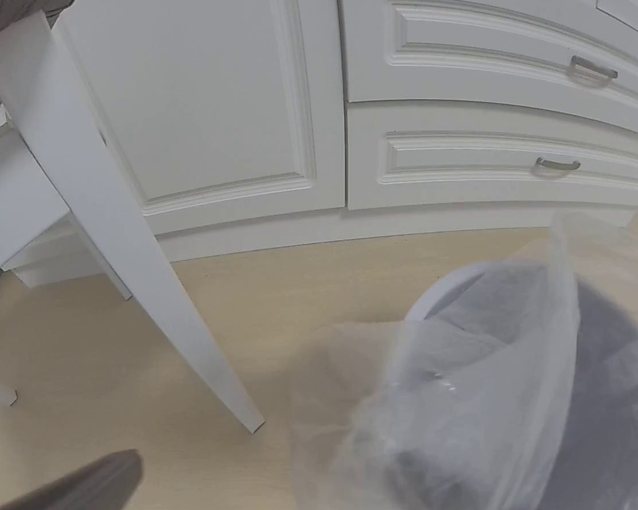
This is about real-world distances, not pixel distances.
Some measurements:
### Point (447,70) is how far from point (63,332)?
About 79.1 cm apart.

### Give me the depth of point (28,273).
50.9 cm, roughly.

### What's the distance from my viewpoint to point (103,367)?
I'd say 39.3 cm.

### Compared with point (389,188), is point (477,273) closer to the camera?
Yes

